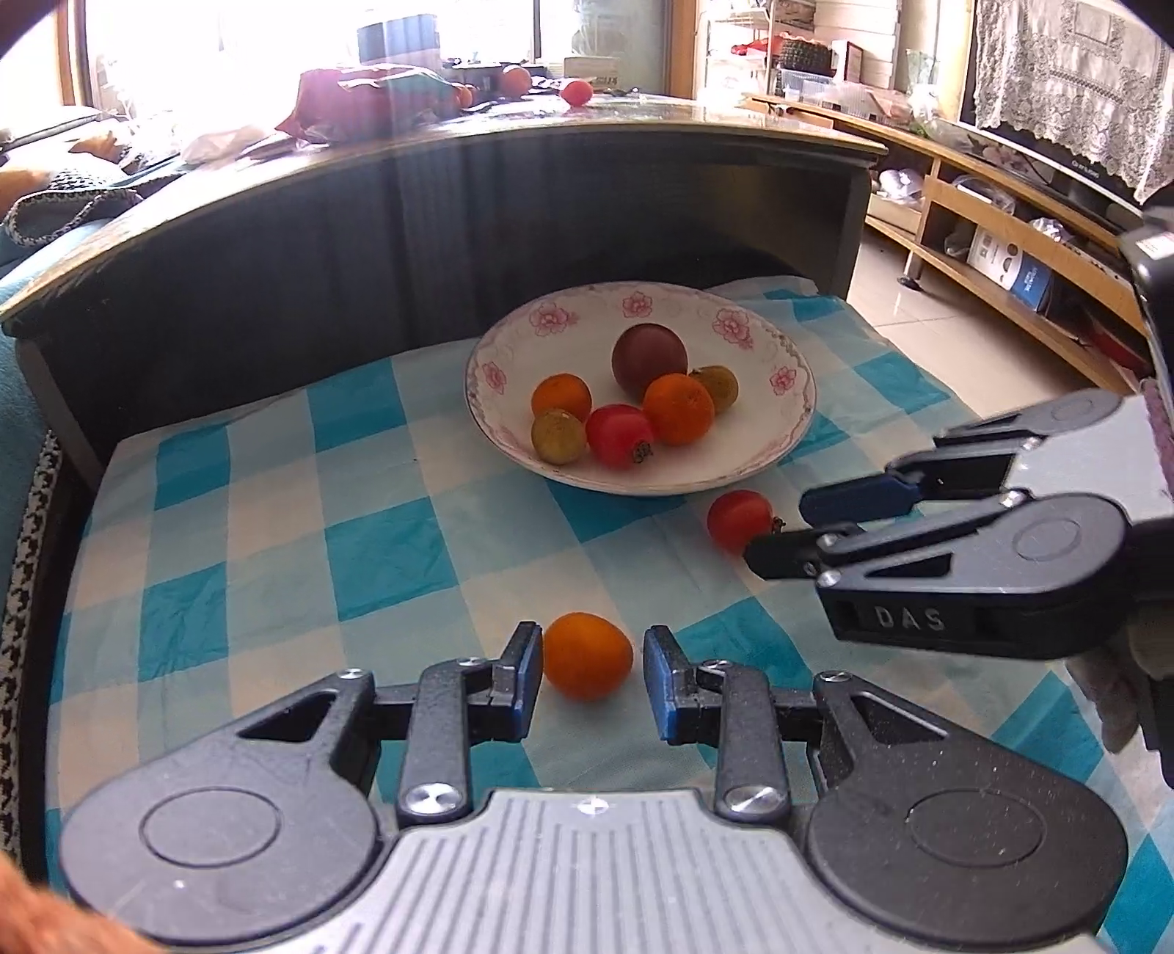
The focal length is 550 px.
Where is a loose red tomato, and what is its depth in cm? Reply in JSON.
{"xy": [739, 519], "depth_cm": 21.6}
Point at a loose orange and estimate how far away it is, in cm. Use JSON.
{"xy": [588, 655], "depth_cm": 17.6}
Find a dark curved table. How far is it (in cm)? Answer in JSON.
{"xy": [441, 221], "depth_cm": 26.4}
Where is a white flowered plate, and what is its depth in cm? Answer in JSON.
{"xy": [742, 470], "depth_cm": 22.1}
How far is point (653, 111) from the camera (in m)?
0.312
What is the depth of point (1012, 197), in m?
0.745
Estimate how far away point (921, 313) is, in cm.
100.9
